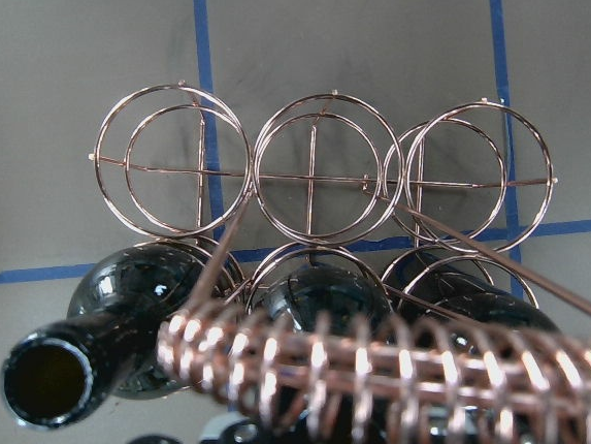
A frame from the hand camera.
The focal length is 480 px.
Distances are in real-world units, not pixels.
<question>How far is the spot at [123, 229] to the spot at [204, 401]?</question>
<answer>6.0 inches</answer>
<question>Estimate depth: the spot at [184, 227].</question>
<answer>14.9 inches</answer>
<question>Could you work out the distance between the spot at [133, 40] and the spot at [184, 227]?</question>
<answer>6.0 inches</answer>
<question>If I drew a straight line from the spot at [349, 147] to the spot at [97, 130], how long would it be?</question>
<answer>7.8 inches</answer>
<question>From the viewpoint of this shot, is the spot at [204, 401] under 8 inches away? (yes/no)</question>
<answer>No</answer>
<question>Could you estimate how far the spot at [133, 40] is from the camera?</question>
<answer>14.6 inches</answer>
